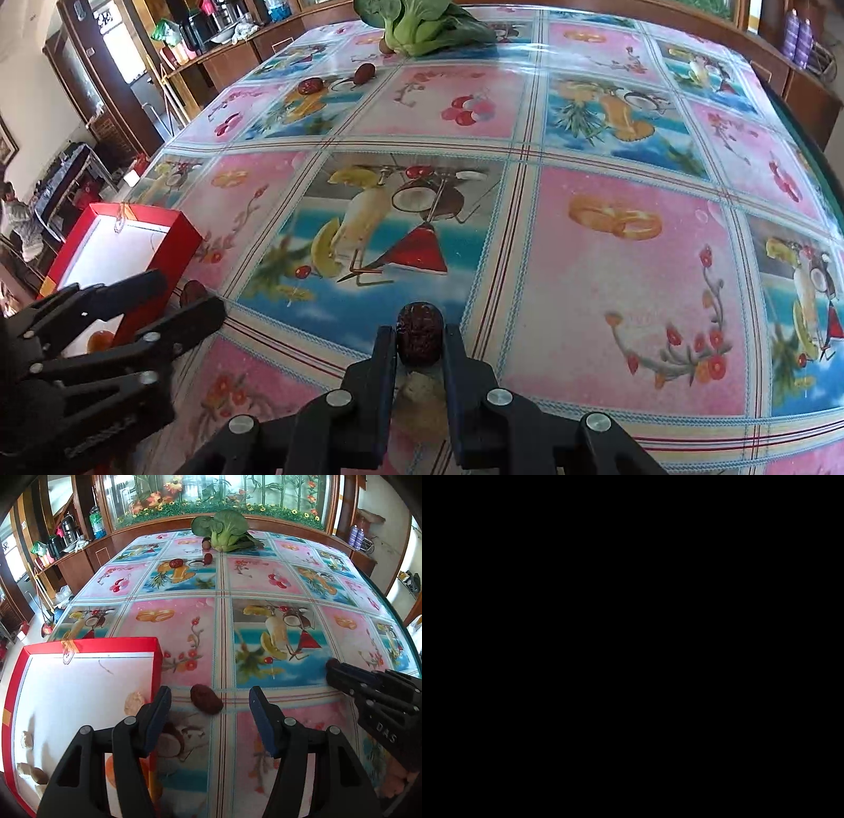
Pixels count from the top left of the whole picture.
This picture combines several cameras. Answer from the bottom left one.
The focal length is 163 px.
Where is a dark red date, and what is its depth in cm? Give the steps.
Location: (206, 699)
Endpoints: (192, 686), (218, 712)
Apparent size = √((218 - 192)² + (712 - 686)²) = 37 px
True size ≈ 3.0 cm
Depth = focal length × true size / apparent size = 163 × 3.0 / 37 = 13.2 cm
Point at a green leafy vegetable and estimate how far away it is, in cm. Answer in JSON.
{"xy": [224, 532], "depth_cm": 28.0}
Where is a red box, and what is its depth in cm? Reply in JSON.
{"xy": [92, 645], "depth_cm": 14.4}
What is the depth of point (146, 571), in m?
0.278
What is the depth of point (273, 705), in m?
0.088
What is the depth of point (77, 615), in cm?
20.6
